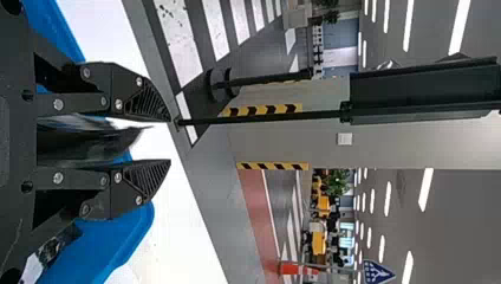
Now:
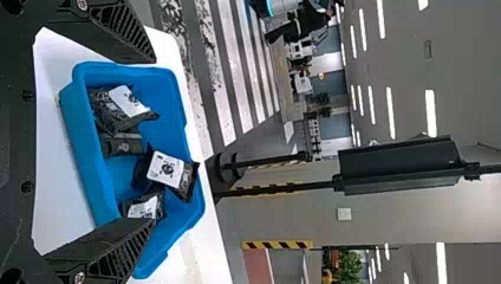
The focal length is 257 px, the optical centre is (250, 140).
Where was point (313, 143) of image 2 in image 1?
[315, 53]
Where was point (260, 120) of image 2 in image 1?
[258, 27]
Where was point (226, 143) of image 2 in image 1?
[217, 57]
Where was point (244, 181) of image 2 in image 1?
[238, 101]
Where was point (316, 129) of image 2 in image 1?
[319, 37]
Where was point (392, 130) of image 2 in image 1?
[406, 41]
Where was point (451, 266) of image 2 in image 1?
[437, 182]
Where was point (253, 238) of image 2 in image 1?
[248, 160]
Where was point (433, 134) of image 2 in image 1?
[456, 49]
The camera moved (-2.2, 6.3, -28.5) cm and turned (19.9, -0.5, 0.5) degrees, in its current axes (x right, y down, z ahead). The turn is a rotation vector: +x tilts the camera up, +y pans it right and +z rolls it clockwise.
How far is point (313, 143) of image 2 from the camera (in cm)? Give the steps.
Same point in image 1: (315, 53)
Lens distortion: small
Without the rotation = (315, 53) rotated by (-19.9, 0.5, -0.5) degrees = (314, 145)
Disparity in y = 145 - 143 = 2 px, too small to triangulate
Depth ~ 1215.6 cm
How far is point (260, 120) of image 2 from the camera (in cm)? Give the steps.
Same point in image 1: (258, 27)
Lens distortion: small
Without the rotation = (258, 27) rotated by (-19.9, 0.5, -0.5) degrees = (259, 123)
Disparity in y = 123 - 120 = 3 px, too small to triangulate
Depth ~ 459.8 cm
